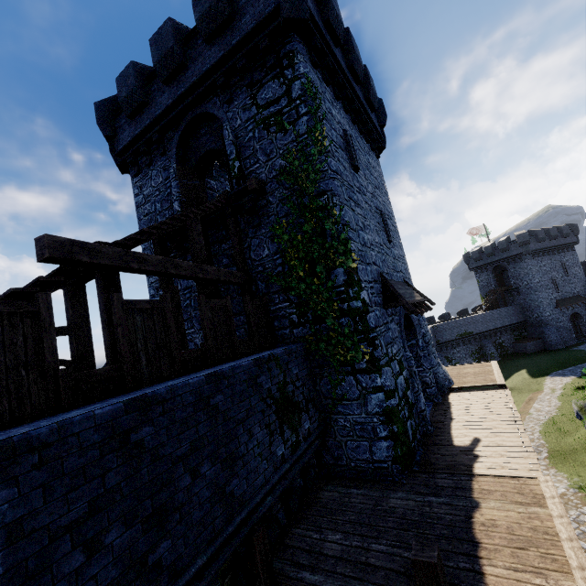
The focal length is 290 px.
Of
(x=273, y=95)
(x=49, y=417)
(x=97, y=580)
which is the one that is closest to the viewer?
(x=97, y=580)

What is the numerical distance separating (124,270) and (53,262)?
4.06ft

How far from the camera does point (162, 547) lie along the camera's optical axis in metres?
3.86

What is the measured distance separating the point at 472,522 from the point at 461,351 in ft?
137

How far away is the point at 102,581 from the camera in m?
3.21

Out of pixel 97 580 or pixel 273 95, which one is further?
pixel 273 95

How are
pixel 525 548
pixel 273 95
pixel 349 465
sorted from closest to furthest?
pixel 525 548, pixel 349 465, pixel 273 95

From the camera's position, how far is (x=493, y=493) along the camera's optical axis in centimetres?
639

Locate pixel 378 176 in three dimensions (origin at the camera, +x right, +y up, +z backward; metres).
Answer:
(4.65, 6.33, -15.90)

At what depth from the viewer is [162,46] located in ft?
37.1

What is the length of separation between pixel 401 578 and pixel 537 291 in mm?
50885

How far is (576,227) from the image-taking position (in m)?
45.0

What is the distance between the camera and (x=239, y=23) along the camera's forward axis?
10.0m

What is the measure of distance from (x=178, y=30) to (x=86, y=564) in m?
15.6

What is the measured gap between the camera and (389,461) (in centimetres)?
793

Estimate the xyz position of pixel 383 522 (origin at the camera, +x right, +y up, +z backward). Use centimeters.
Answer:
(193, -490, -626)

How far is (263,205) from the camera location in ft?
33.1

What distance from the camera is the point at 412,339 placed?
44.7 ft

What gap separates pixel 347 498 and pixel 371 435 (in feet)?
5.44

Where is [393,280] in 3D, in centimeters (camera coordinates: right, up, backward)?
(412, 51, -1204)

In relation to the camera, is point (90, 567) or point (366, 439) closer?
point (90, 567)

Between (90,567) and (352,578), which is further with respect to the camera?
(352,578)

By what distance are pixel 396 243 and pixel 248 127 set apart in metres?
9.26
